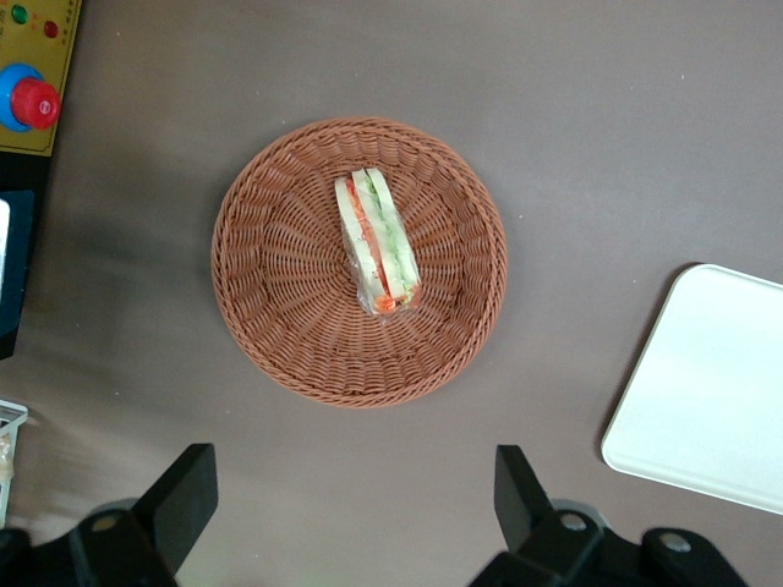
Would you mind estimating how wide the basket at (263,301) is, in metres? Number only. 0.294
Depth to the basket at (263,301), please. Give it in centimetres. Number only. 52.0
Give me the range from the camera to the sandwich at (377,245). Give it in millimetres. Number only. 425
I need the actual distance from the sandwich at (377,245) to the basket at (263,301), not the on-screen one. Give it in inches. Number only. 6.6
